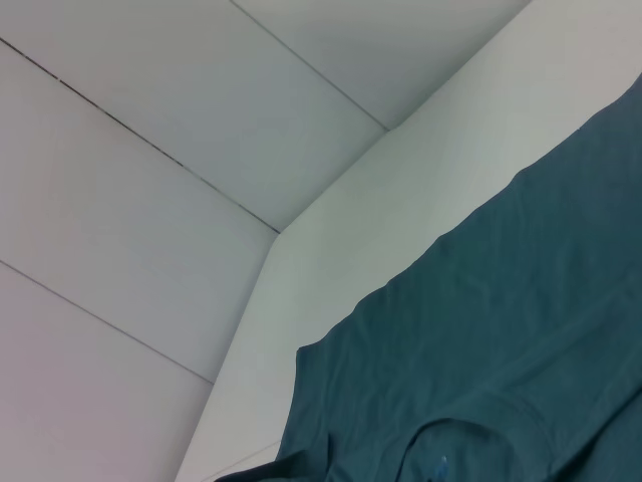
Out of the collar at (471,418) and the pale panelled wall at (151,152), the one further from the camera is the pale panelled wall.
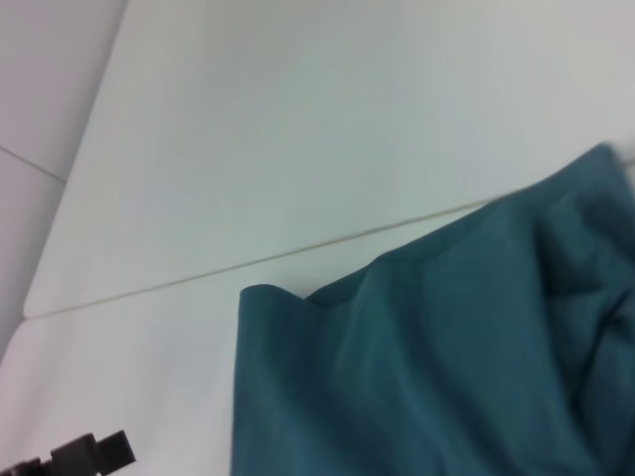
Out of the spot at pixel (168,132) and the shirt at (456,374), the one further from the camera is the spot at pixel (168,132).
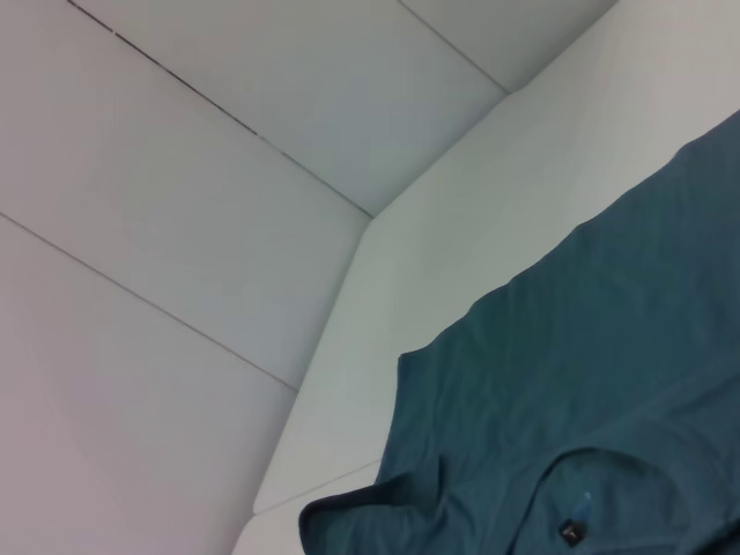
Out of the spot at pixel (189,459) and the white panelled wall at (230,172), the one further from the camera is the white panelled wall at (230,172).
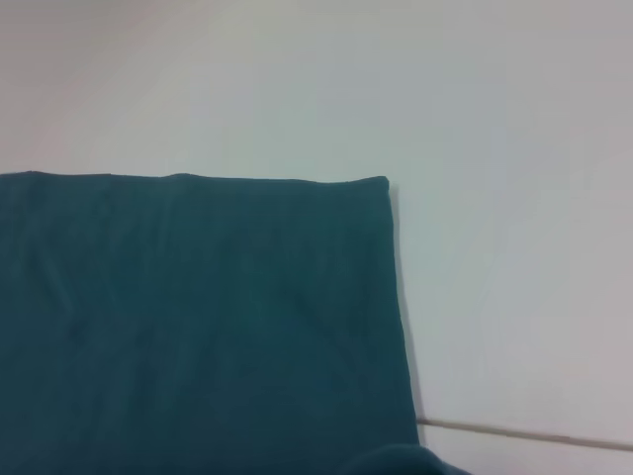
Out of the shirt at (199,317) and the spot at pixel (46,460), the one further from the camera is the shirt at (199,317).
